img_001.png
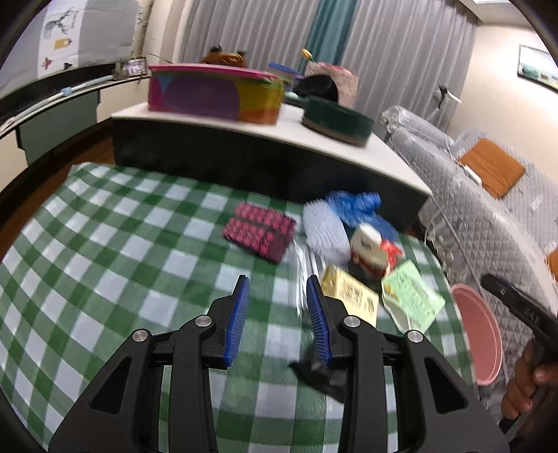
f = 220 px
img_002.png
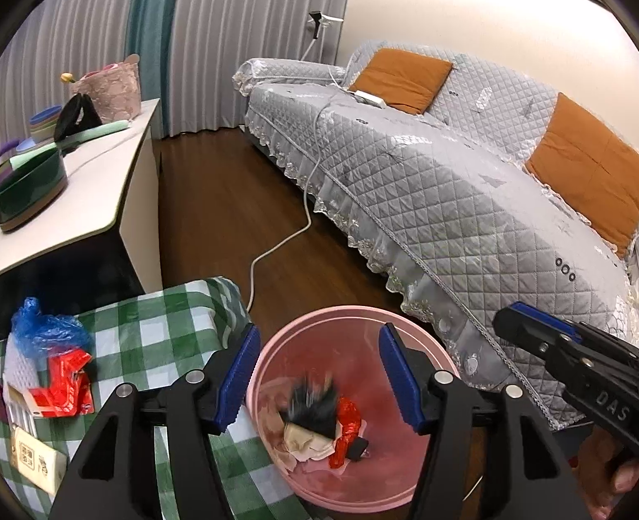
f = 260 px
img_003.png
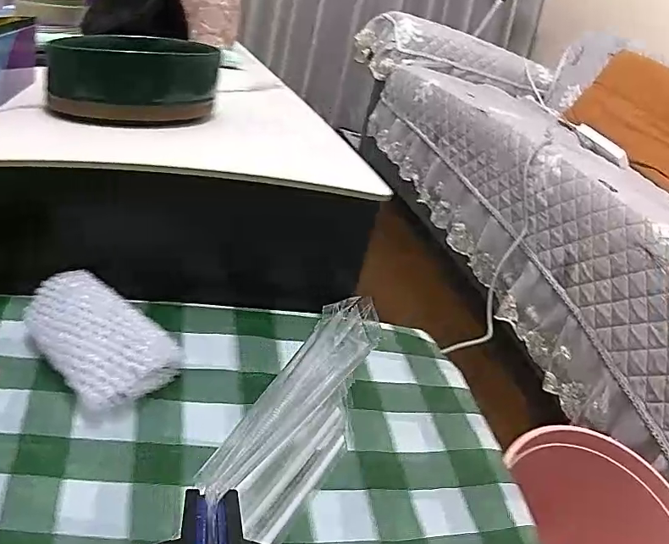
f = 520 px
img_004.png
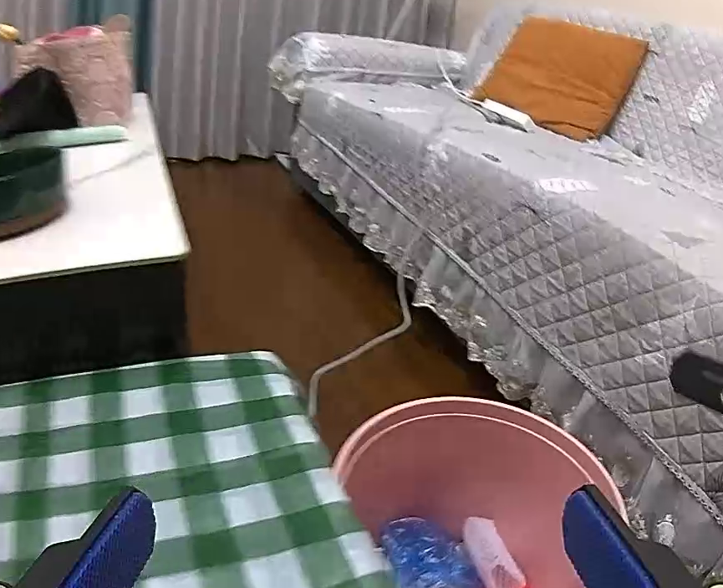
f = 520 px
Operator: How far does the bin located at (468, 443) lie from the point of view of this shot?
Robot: ~19.0 inches
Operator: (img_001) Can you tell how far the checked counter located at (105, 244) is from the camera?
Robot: ~7.5 inches
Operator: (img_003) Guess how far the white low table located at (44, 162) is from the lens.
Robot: ~10.6 inches
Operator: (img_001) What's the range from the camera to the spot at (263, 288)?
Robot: ~8.4 inches
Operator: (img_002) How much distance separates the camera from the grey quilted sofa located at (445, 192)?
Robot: ~17.3 inches
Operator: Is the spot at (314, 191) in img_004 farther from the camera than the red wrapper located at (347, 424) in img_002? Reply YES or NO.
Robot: YES
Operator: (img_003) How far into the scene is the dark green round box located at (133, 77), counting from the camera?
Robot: ~13.2 inches
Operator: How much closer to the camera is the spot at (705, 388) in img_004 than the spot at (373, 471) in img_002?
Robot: 6.0 inches
